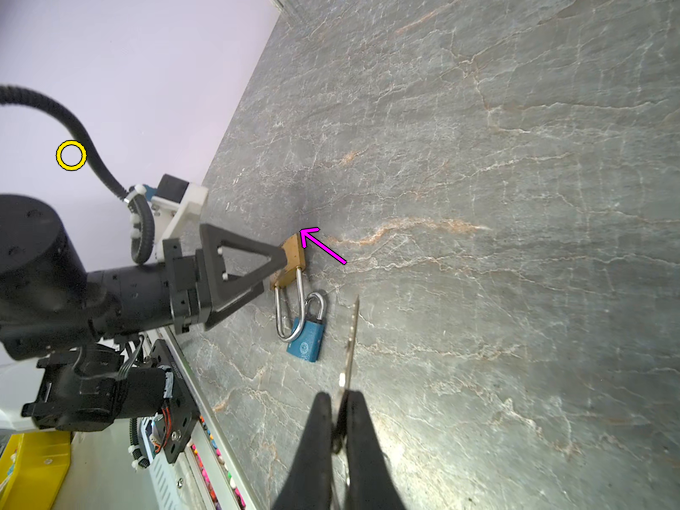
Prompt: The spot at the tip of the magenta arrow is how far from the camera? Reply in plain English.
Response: Along the camera's viewing axis, the spot at the tip of the magenta arrow is 14.1 inches out.

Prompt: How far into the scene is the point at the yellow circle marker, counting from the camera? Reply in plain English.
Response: The estimated depth of the point at the yellow circle marker from the camera is 20.3 inches.

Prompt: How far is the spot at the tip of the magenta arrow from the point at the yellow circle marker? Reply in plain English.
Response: The spot at the tip of the magenta arrow and the point at the yellow circle marker sit about 19.6 inches from each other.

